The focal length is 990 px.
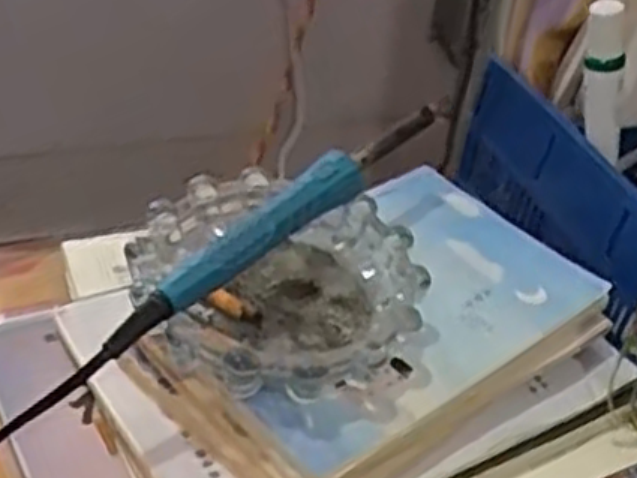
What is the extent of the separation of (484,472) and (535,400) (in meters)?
0.052

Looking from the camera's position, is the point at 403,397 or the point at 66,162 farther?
the point at 66,162

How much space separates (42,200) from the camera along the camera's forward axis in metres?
1.016

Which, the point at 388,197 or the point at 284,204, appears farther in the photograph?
the point at 388,197

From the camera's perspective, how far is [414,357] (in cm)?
46.2

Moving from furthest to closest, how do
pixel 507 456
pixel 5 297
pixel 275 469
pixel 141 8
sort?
1. pixel 141 8
2. pixel 5 297
3. pixel 507 456
4. pixel 275 469

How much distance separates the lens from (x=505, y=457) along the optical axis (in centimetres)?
46.4

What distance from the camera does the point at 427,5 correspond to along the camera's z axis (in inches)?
40.43

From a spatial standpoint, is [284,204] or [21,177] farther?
[21,177]

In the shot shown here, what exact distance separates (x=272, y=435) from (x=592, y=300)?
0.605 feet

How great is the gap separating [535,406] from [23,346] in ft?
0.850

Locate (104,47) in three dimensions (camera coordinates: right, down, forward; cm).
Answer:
(-21.0, -18.8, 98.5)

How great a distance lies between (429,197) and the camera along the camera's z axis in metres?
0.558

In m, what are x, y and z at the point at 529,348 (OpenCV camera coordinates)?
(0.103, 0.053, 0.476)

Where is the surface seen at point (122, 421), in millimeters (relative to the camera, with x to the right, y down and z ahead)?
(-90, 84, 454)

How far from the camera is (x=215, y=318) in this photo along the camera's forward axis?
458 mm

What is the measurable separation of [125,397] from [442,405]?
149 millimetres

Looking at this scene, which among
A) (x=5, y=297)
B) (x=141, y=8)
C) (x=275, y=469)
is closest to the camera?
(x=275, y=469)

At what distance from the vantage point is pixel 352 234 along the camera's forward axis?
1.637 feet

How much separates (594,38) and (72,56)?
61.3cm

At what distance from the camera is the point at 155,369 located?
18.40 inches

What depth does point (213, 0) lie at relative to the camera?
3.258 ft

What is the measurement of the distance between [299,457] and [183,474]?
5.3 centimetres
